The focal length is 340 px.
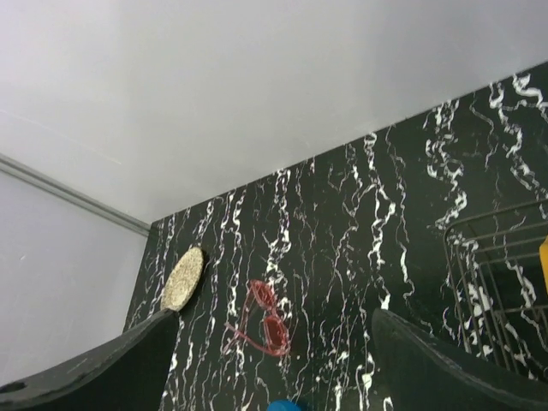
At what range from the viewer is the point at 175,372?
0.294 ft

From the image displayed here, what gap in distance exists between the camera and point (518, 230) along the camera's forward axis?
410 mm

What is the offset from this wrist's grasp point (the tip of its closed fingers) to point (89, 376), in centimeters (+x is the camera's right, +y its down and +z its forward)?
(-2.9, 0.8, -9.4)

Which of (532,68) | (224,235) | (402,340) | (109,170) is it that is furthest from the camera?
(109,170)

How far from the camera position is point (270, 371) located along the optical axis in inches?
22.09

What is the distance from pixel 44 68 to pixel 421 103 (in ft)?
2.095

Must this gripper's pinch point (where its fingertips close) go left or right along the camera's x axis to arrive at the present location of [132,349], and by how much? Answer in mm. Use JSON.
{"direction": "left", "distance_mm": 26}

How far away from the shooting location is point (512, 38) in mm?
442

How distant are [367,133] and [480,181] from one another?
0.699ft

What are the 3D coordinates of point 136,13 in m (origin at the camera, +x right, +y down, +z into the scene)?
(-0.200, -0.278, 0.471)

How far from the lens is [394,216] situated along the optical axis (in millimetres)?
520

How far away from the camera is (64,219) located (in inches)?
33.72

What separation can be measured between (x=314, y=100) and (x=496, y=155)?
0.284 meters

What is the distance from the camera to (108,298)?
0.905 m

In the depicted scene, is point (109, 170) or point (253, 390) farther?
point (109, 170)

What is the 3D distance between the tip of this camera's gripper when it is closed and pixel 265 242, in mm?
513

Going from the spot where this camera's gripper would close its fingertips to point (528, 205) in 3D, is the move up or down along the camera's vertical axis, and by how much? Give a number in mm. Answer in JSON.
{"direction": "up", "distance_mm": 23}

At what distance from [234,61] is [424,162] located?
33.4 cm

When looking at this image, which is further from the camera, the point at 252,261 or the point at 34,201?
the point at 34,201

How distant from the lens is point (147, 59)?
0.533 metres

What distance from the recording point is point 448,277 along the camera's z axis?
44.6 cm

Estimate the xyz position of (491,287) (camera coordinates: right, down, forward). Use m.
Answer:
(0.266, 0.097, 0.412)

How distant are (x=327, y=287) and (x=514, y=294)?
25.3 centimetres

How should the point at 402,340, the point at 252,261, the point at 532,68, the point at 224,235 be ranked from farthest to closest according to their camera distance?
the point at 224,235 → the point at 252,261 → the point at 532,68 → the point at 402,340

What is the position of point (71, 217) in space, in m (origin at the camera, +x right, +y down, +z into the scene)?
(-0.539, 0.023, 0.870)

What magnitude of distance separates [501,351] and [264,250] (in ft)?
2.027
